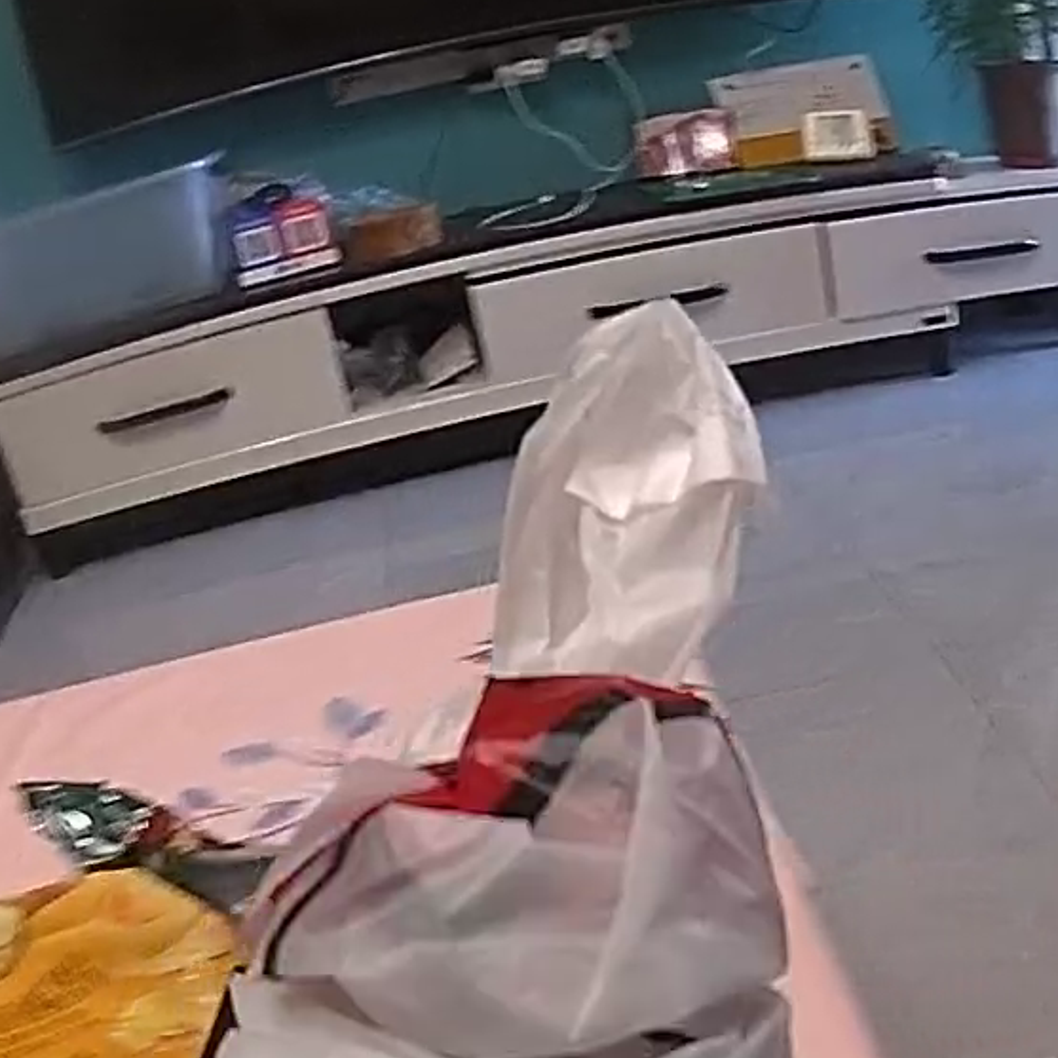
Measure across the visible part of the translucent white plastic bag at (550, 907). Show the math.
Actual size ≈ 4.1 cm
Edge pixels: (284, 848), (790, 961)
Size in pixels = √((790 - 284)² + (961 - 848)²) = 518 px
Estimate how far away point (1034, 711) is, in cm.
110.3
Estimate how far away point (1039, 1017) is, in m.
0.789
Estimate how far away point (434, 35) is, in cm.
184.3
